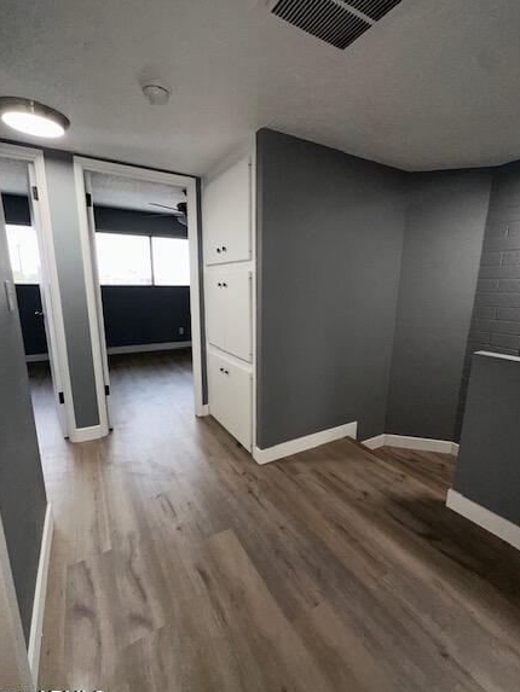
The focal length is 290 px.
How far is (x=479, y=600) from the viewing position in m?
1.25

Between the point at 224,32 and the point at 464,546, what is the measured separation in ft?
8.60

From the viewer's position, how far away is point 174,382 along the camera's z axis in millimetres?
4224

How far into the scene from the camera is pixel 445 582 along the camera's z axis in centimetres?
133

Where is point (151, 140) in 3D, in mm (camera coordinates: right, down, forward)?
(-746, -1426, 2053)

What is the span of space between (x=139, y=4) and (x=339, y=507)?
2514 mm

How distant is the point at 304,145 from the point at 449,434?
2.89 m

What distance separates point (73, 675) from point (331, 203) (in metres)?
2.77

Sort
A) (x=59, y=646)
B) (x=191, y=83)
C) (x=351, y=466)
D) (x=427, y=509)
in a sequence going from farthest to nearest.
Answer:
(x=351, y=466), (x=427, y=509), (x=191, y=83), (x=59, y=646)

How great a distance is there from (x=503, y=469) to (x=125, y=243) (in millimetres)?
6061

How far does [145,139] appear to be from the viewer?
2.04 m

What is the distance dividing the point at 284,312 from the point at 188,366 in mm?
3251

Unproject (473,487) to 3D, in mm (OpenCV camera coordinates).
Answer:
(1249, 825, 1681)

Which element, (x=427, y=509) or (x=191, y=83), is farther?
(x=427, y=509)

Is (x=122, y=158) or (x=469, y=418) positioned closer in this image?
(x=469, y=418)

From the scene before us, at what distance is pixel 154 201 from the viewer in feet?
14.6

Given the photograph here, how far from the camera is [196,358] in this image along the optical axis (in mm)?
3014

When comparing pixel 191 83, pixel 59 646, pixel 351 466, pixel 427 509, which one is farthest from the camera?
pixel 351 466

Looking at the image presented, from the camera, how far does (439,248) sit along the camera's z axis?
2.65m

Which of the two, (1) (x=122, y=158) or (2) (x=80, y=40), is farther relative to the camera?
(1) (x=122, y=158)

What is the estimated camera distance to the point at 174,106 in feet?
5.40

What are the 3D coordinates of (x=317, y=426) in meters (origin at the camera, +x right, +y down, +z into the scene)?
(0.50, 0.69, 2.50)

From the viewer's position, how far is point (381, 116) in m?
1.71
